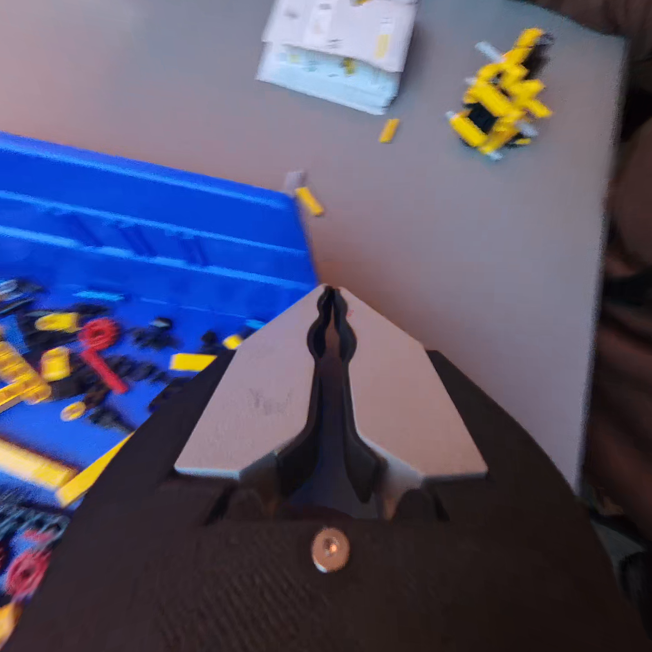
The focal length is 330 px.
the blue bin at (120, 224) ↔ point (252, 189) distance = 2.3 in
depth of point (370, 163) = 9.6 in
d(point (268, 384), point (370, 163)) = 8.5 in
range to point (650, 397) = 7.7 in
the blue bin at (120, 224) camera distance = 5.0 in
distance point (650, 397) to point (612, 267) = 3.9 in
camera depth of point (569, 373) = 8.5 in
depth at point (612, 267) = 9.4 in
